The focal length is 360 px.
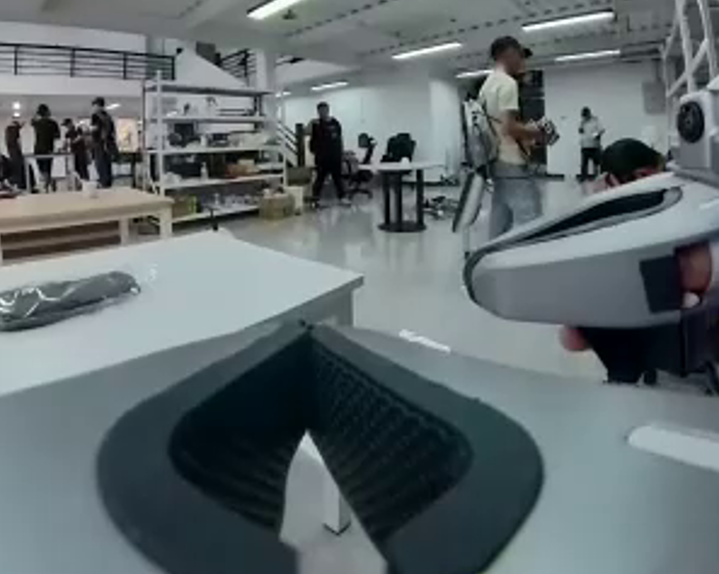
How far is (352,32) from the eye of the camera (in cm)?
458.1

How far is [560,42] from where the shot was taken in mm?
4740

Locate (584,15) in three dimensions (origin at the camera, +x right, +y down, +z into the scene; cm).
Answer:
(307.5, -310.4, 350.2)

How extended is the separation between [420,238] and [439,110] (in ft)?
8.413

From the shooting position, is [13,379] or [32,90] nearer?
[13,379]

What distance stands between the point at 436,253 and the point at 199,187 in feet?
10.450

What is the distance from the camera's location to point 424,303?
2630mm

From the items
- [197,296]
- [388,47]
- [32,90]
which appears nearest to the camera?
[197,296]

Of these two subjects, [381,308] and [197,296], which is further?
[381,308]

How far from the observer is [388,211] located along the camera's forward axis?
4571mm

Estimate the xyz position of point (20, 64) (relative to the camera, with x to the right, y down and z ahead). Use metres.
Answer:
(-4.652, -2.651, 3.020)

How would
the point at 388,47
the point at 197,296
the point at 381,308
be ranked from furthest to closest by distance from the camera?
the point at 388,47, the point at 381,308, the point at 197,296

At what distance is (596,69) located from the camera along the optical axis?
4.927 m

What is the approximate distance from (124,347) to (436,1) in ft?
16.649

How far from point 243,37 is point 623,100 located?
20.402 feet

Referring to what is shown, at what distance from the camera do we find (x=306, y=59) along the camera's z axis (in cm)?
461.9

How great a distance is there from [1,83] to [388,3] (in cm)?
554.4

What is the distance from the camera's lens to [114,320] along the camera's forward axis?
537mm

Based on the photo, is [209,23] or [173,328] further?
[209,23]

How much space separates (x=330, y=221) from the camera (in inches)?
189.45

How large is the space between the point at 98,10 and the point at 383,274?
4.581 m

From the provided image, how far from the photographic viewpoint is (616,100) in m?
5.028

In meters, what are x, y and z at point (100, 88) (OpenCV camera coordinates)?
(-3.828, -2.675, 3.956)
